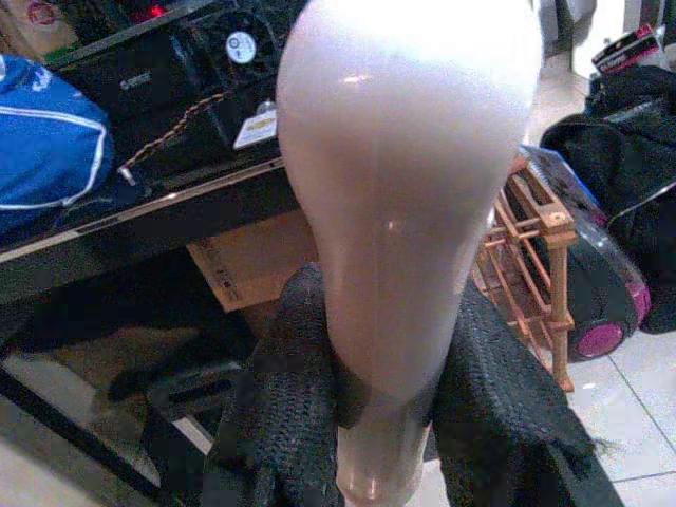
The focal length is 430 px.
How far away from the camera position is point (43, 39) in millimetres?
857

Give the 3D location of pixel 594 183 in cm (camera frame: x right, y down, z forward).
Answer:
(49.4, -13.9, 83.1)

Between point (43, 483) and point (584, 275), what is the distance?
3.632 ft

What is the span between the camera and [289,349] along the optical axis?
0.213 feet

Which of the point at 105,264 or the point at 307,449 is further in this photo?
the point at 105,264

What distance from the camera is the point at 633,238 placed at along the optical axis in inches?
31.00

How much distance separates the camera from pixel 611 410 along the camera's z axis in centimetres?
80.6

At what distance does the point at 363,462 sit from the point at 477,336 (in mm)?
41

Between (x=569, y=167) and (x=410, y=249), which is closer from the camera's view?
(x=410, y=249)

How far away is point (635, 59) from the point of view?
1094 millimetres

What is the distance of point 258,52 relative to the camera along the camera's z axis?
2.338ft

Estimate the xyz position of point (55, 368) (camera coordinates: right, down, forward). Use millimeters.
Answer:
(-555, 222, 833)

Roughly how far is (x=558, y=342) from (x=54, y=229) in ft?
2.470

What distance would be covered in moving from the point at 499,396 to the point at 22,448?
1038 mm

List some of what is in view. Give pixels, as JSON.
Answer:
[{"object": "hand brush", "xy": [407, 190]}]

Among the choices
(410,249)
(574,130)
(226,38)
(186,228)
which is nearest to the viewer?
(410,249)

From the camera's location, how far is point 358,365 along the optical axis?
0.066 meters

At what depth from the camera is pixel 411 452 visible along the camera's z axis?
87mm
